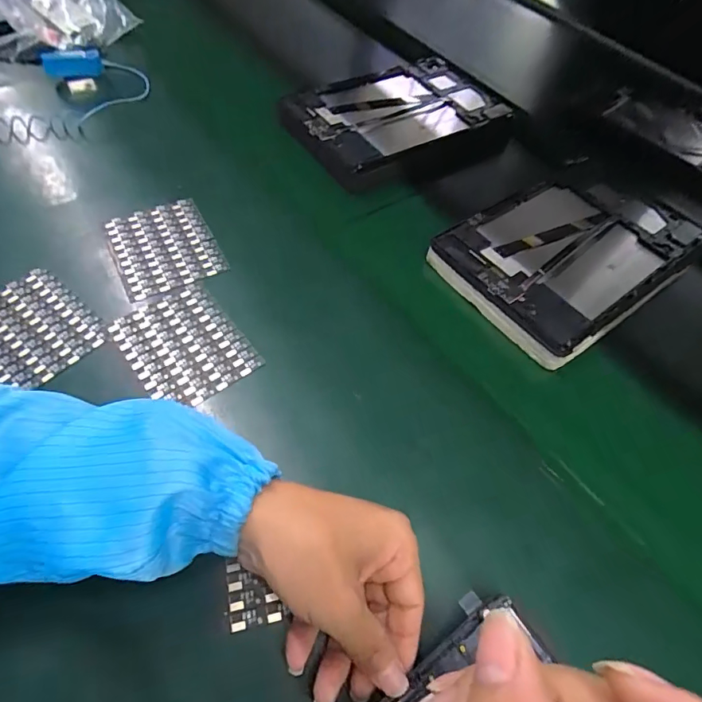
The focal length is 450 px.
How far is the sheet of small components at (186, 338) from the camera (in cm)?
34.2
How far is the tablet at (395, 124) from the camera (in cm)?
52.7
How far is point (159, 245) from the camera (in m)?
0.390
